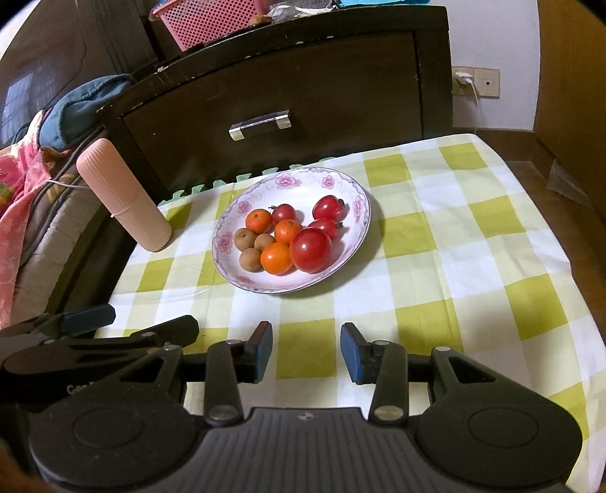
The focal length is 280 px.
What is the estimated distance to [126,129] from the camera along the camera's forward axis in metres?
0.367

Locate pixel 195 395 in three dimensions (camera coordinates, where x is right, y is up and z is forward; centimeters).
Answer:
(-10.7, -12.9, 24.2)

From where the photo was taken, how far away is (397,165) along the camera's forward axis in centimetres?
34.8

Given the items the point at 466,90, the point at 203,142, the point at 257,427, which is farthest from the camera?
the point at 466,90

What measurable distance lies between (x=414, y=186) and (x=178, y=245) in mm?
332

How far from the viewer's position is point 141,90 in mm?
313

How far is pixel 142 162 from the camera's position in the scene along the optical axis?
42.2cm

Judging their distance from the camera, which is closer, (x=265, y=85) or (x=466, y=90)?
(x=265, y=85)

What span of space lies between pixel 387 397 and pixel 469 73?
0.839m

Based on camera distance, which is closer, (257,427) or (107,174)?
(257,427)

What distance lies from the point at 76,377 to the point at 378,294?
243mm

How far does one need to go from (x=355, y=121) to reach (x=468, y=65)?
1.732 ft

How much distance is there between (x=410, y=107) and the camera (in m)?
0.323

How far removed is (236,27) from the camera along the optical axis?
410 mm

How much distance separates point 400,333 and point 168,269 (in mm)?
307

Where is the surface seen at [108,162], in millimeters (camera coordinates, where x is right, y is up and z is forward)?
(-240, 124, 269)

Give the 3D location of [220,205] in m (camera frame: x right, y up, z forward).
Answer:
(-0.127, 0.089, 0.410)

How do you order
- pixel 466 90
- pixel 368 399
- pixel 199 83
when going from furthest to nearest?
pixel 466 90
pixel 199 83
pixel 368 399

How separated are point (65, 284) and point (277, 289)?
13.07 inches

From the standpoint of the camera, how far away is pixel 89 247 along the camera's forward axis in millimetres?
362

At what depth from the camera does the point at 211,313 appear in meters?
0.300

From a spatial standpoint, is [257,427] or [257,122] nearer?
[257,427]

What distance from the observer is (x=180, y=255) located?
0.372 m
